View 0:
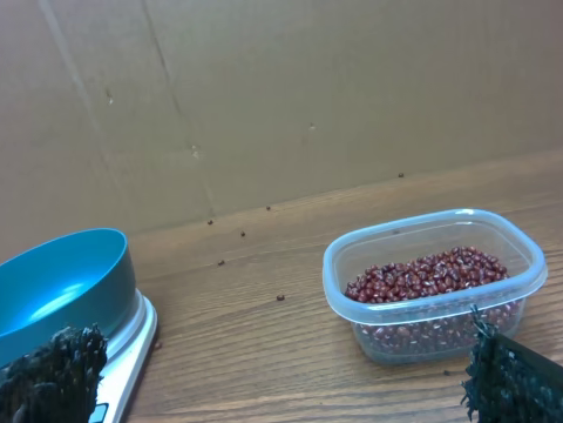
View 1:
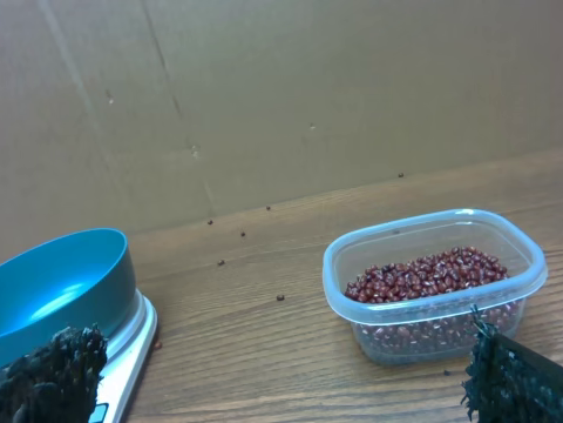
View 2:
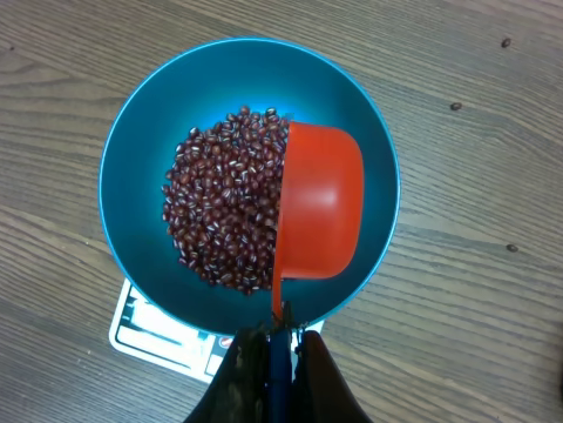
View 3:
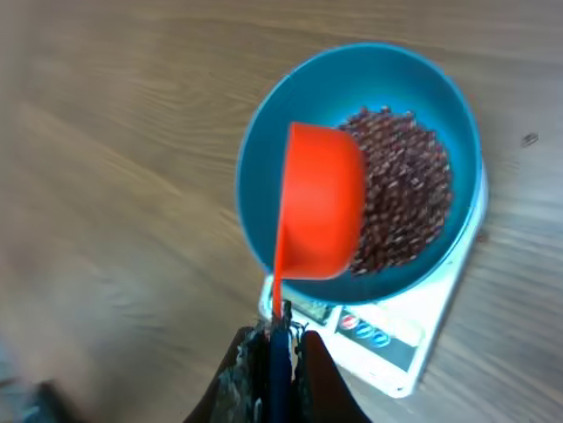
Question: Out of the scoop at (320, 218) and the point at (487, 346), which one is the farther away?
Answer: The point at (487, 346) is further away.

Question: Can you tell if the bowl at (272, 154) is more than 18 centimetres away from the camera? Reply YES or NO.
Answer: YES.

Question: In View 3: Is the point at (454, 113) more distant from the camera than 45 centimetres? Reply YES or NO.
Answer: NO.

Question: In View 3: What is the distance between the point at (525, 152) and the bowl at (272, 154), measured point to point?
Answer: Around 18.9 centimetres.

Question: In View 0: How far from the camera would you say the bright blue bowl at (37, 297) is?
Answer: 42.0 centimetres from the camera.

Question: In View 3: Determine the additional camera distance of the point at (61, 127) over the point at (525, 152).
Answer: It's 38.3 centimetres deeper.

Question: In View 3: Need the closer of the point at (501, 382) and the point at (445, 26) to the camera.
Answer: Should be the point at (501, 382).

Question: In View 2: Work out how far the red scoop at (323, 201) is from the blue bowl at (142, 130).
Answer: Around 15.0 centimetres.

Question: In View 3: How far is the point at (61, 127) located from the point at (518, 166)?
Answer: Roughly 67.7 centimetres.

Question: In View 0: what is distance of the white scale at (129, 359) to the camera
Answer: It's 34.9 centimetres away.

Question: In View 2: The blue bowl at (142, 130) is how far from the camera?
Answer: 23.3 centimetres from the camera.

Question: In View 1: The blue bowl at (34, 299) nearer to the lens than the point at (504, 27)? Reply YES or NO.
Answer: YES.

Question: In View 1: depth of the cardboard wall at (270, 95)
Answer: About 57.0 centimetres.

